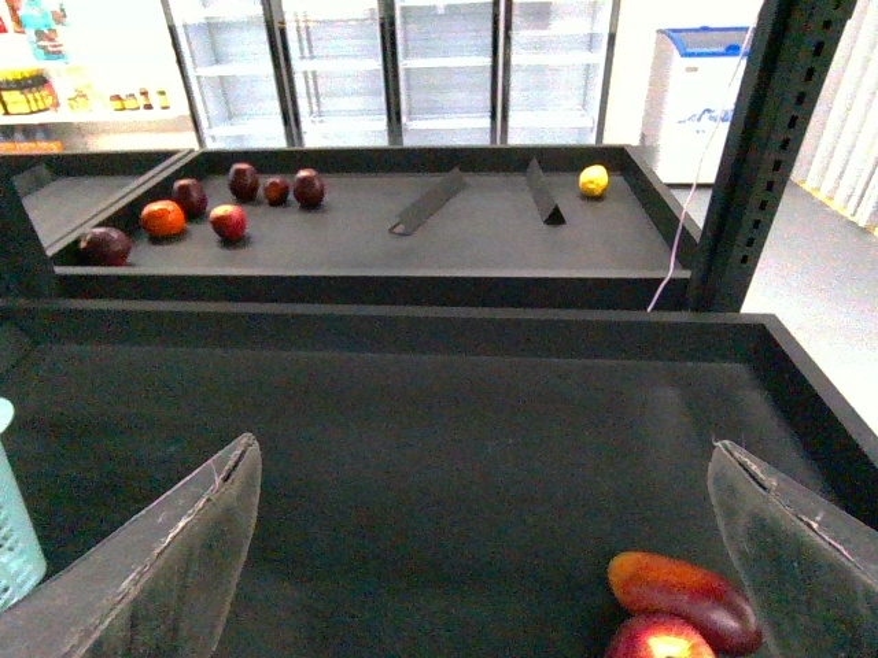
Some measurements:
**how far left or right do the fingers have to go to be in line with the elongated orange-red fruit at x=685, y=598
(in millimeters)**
191 mm to the right.

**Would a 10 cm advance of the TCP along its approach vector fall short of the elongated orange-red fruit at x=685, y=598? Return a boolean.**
True

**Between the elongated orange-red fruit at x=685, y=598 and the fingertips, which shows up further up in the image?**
The fingertips.

